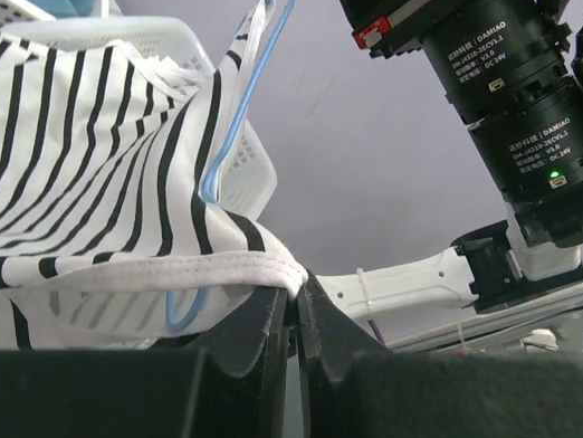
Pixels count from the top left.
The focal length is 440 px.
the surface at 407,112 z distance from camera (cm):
66.6
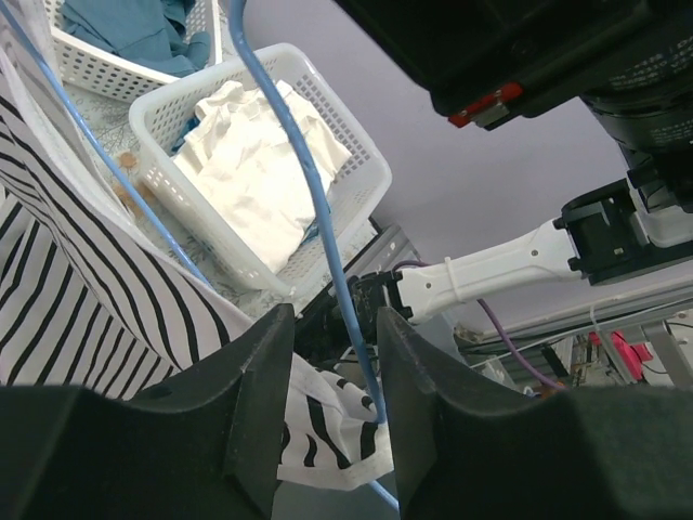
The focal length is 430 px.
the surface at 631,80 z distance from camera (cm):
12.7
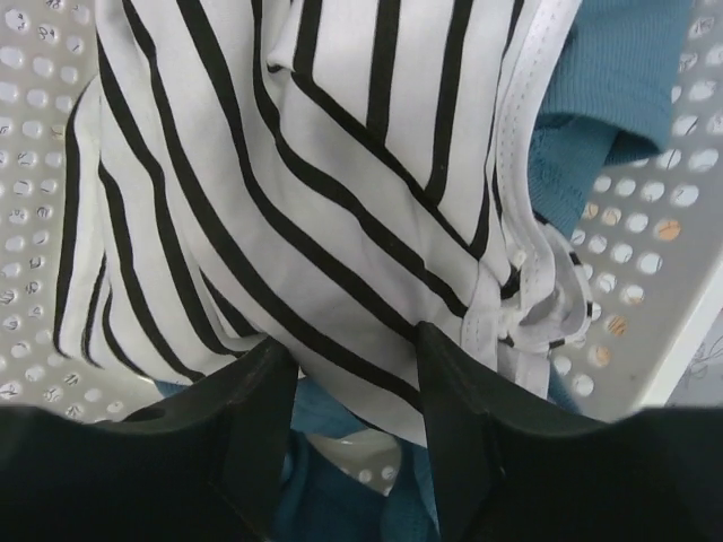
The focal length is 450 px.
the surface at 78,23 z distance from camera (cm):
15.9
